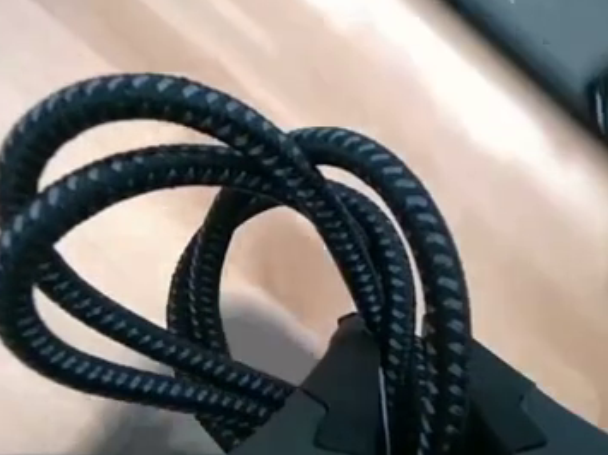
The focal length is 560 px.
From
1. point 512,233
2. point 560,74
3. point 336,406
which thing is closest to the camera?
point 336,406

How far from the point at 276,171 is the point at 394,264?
2.4 centimetres

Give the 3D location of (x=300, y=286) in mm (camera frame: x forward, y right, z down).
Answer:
(265, -1, 28)

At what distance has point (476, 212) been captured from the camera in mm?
315

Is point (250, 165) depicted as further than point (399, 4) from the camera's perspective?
No

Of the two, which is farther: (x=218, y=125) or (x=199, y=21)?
(x=199, y=21)

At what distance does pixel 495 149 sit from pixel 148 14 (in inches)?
8.58

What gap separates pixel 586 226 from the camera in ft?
1.110

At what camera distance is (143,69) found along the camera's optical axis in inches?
11.49

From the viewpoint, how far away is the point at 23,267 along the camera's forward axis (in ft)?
0.256

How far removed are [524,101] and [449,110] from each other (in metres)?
0.069

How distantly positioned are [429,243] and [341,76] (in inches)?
10.86

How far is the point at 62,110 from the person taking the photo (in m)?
0.076

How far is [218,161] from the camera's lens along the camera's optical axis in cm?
7.9

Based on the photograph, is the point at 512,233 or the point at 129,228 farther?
the point at 512,233

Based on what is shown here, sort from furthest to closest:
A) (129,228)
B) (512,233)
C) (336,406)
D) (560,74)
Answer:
1. (560,74)
2. (512,233)
3. (129,228)
4. (336,406)

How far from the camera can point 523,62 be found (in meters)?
0.398

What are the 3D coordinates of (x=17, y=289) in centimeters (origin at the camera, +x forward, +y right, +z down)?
(7.9, -3.9, 0.9)

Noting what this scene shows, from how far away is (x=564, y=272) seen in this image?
0.314 m

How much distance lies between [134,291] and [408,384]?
0.594 ft

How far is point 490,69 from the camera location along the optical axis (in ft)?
1.248

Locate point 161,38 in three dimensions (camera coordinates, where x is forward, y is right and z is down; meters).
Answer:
(0.305, -0.074, -0.100)

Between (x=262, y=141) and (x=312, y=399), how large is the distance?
0.035 meters
